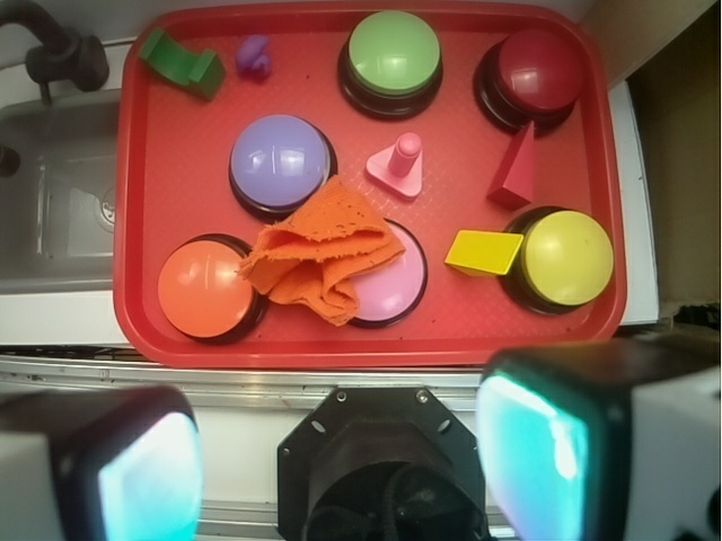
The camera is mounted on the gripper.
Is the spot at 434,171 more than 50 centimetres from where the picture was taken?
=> No
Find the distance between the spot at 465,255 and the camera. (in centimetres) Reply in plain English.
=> The spot at 465,255 has a depth from the camera of 28.6 centimetres.
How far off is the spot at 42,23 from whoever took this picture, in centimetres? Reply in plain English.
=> The spot at 42,23 is at a depth of 26.2 centimetres.
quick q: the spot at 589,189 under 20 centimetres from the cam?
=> No
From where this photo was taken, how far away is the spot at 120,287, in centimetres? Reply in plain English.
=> The z-distance from the camera to the spot at 120,287 is 28.6 centimetres.
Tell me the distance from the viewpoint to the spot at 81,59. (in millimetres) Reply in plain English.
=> The range from the camera to the spot at 81,59 is 296 millimetres.
